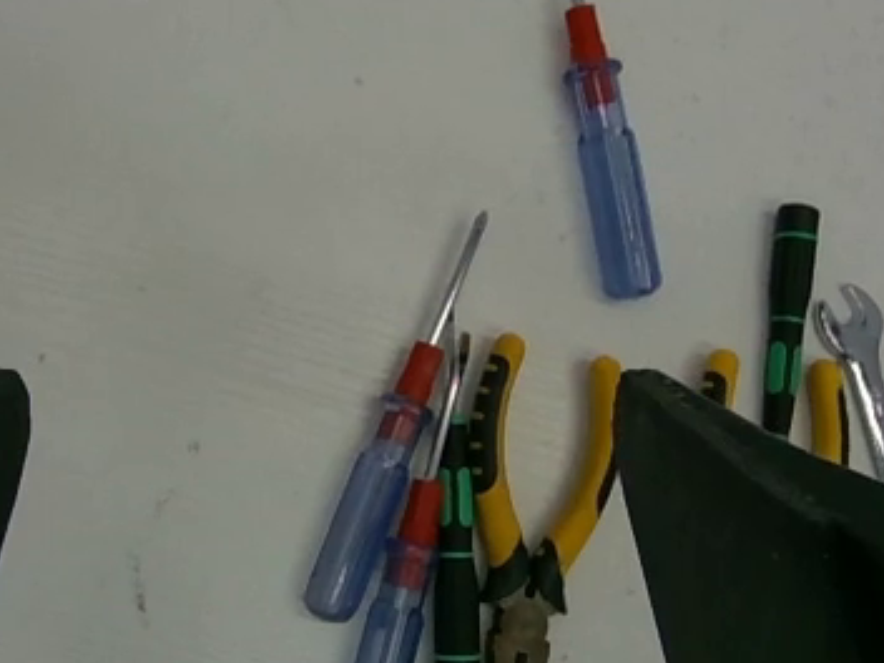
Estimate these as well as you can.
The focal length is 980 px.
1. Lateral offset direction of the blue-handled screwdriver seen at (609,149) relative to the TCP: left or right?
Right
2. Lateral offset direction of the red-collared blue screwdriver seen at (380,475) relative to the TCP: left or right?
Right
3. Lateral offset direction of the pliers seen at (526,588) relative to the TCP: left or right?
Right
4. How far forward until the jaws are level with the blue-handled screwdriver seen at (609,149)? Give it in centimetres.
About 19.4 cm
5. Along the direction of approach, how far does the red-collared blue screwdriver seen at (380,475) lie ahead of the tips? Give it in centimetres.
About 8.0 cm
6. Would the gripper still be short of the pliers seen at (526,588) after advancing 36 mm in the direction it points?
Yes
